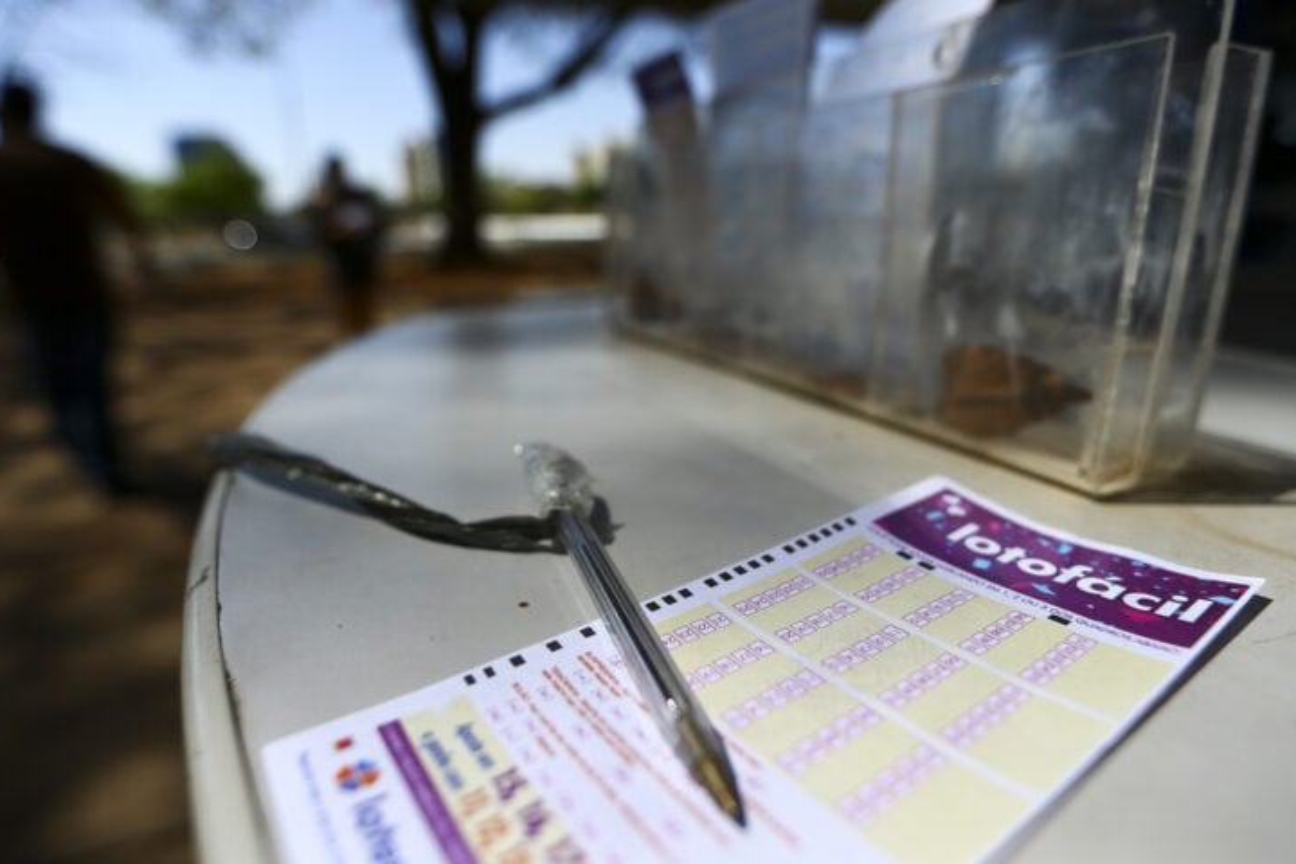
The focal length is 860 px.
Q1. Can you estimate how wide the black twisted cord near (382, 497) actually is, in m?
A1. Somewhere near 0.009 meters.

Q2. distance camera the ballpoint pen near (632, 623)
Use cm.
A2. Around 19.5 centimeters.

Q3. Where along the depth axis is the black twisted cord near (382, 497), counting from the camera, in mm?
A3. It's 251 millimeters away.

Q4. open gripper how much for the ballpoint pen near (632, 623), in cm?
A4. About 0.8 centimeters.

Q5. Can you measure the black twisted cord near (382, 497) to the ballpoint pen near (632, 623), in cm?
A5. Around 9.4 centimeters, point to point.

